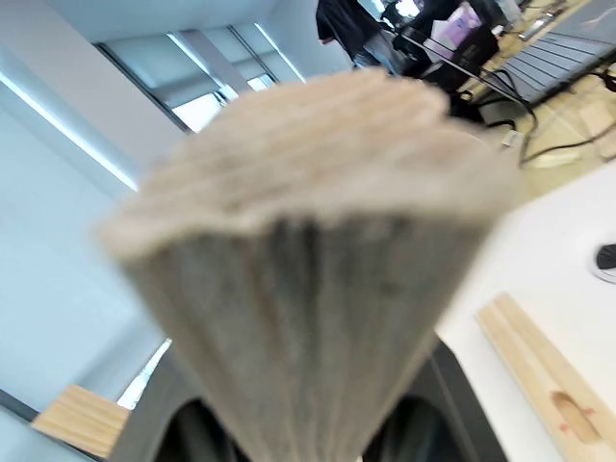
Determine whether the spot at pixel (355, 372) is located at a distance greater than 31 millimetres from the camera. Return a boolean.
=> true
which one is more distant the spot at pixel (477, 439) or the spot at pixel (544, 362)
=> the spot at pixel (544, 362)
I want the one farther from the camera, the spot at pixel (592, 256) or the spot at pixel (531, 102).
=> the spot at pixel (531, 102)
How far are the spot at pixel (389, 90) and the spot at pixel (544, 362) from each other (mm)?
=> 230 millimetres
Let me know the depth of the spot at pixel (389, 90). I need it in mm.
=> 62 millimetres
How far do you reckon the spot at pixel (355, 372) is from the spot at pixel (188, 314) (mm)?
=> 30 millimetres
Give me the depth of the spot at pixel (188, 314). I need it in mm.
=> 46 millimetres
